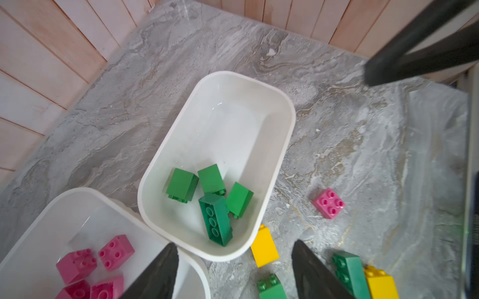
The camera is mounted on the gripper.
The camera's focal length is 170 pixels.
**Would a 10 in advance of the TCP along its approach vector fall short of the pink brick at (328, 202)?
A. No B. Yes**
A

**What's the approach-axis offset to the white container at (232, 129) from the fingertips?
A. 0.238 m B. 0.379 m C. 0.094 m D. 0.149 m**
A

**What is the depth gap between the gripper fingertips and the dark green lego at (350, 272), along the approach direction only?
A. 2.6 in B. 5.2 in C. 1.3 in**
A

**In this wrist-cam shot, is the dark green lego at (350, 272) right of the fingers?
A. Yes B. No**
A

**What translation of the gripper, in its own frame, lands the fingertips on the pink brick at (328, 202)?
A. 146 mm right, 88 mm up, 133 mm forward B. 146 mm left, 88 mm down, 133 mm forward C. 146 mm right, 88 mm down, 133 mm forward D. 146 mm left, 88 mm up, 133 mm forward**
C

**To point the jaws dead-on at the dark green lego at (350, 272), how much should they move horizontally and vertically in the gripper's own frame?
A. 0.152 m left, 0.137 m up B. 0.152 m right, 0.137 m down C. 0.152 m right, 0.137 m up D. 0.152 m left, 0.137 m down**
B

